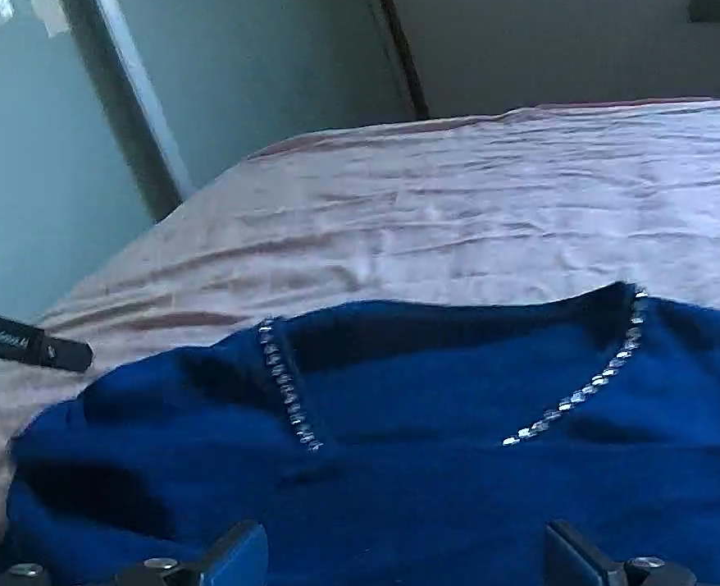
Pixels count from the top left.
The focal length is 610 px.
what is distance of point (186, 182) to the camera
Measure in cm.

Around 105.6 cm

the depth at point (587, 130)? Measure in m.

Around 0.526 m

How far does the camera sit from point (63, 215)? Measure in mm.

Around 912 mm

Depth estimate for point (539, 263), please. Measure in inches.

Around 13.2 in

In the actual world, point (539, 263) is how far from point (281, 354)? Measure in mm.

Around 152 mm

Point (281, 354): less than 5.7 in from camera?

No

